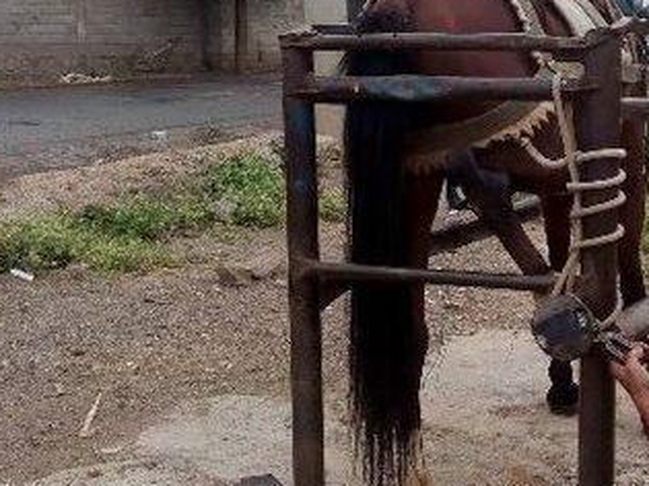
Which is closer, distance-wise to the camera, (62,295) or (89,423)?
(89,423)

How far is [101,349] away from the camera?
4.87 meters

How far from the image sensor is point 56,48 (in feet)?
60.5

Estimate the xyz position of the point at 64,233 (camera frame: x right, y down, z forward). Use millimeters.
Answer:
(-1474, -59, 6274)

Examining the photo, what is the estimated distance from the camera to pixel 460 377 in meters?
4.55

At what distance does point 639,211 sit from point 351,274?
185 centimetres

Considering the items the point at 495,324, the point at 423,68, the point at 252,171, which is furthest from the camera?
the point at 252,171

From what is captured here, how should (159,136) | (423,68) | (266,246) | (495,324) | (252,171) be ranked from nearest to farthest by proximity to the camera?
(423,68) < (495,324) < (266,246) < (252,171) < (159,136)

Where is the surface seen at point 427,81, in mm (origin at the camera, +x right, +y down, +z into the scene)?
(259, -407, 2677)

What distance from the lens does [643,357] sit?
90.8 inches

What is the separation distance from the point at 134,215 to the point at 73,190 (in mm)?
517

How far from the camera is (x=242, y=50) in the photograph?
840 inches

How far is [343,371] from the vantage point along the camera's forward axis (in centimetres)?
458

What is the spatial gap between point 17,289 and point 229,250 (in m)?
1.31

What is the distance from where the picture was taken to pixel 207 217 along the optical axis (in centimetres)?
700

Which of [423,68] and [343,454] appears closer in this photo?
[423,68]

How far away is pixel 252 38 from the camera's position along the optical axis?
21.7m

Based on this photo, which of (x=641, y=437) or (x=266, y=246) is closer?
(x=641, y=437)

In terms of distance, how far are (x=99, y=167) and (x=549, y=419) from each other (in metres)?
4.35

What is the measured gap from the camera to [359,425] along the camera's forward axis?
3179 millimetres

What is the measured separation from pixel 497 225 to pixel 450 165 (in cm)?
25

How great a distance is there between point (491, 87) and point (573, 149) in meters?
0.25

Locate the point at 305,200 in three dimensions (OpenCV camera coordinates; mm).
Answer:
(-50, -117, 2973)
